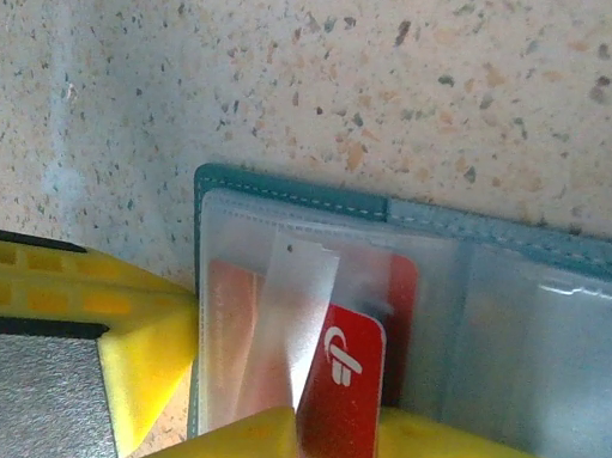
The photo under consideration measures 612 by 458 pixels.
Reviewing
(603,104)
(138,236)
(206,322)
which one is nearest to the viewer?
(603,104)

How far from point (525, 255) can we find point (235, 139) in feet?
0.241

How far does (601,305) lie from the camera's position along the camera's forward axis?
0.228 feet

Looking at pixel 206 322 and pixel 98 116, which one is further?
pixel 98 116

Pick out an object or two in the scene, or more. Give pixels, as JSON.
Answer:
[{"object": "clear plastic sleeves", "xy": [564, 365]}]

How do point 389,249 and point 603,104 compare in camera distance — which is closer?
point 603,104

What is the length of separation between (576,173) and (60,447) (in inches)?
4.39

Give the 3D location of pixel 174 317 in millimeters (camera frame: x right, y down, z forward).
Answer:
(-33, 22, 117)

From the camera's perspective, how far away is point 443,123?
0.084 m

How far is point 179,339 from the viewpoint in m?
0.120

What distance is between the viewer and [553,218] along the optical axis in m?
0.074

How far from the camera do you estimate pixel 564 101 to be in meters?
0.071

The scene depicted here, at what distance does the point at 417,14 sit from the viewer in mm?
85

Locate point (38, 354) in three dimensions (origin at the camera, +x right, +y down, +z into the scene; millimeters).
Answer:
(-51, 24, 89)

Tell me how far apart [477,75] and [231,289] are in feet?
0.231

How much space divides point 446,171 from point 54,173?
0.521ft

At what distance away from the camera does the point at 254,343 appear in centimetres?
10.8

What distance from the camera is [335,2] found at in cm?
9.5
